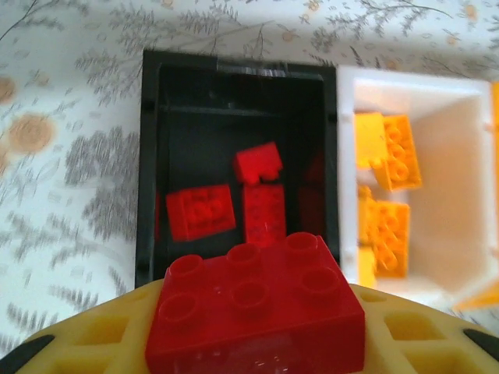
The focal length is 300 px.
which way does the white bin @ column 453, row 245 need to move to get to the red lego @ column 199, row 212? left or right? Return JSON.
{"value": "left"}
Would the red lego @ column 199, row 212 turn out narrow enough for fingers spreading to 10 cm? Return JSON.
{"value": true}
